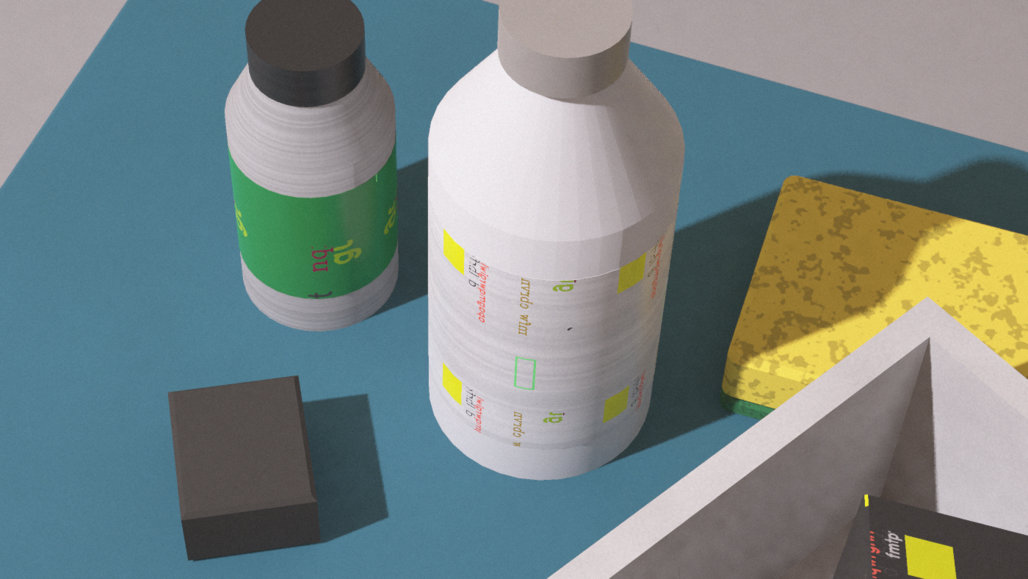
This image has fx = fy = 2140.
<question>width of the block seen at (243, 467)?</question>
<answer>1.3 inches.</answer>
